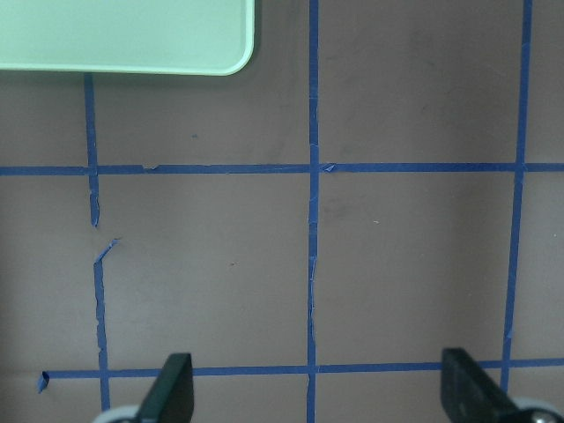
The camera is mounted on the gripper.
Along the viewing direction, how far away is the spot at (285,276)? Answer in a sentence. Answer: Its depth is about 47.1 centimetres.
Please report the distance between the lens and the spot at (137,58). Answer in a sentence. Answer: I'd estimate 43.6 centimetres.
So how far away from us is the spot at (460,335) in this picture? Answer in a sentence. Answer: I'd estimate 48.8 centimetres.
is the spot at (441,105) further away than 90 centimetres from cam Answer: no
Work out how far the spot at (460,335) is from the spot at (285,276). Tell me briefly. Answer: 22.2 centimetres or so.
